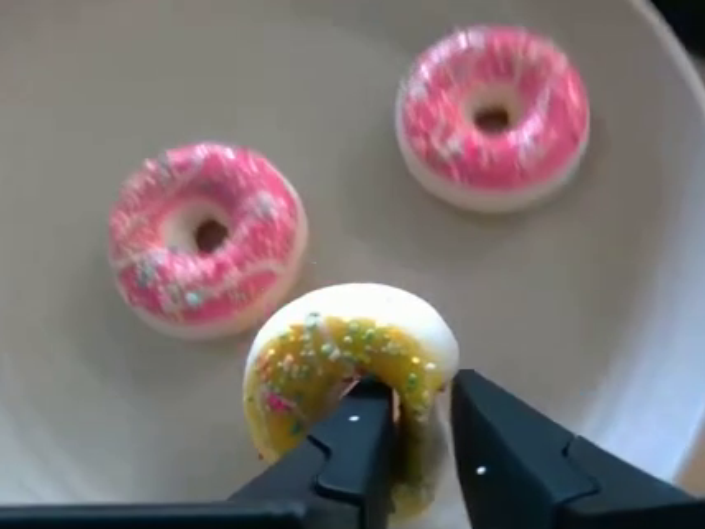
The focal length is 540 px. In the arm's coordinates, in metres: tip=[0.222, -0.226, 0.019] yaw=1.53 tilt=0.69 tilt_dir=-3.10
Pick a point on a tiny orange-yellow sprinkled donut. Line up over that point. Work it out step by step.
Tiny orange-yellow sprinkled donut: at (335, 363)
Going straight down, the gripper lands at: (428, 388)
Offset right in the picture ≈ -0.017 m
Offset up in the picture ≈ 0.003 m
Picture right, in the arm's axes = (cos(yaw), sin(yaw)) = (cos(1.53), sin(1.53)) = (0.041, 0.999)
Picture up, in the arm's axes = (-sin(yaw), cos(yaw)) = (-0.999, 0.041)
Move = offset right * picture right + offset up * picture up = -0.017 * (0.041, 0.999) + 0.003 * (-0.999, 0.041) = (-0.004, -0.017) m
Goal = tip + move = (0.222, -0.226) + (-0.004, -0.017) = (0.218, -0.243) m
Length of the move = sqrt((-0.004)^2 + (-0.017)^2) = 0.017 m
Lined up before moving (within 0.02 m)? 0.017 < 0.02, so yes
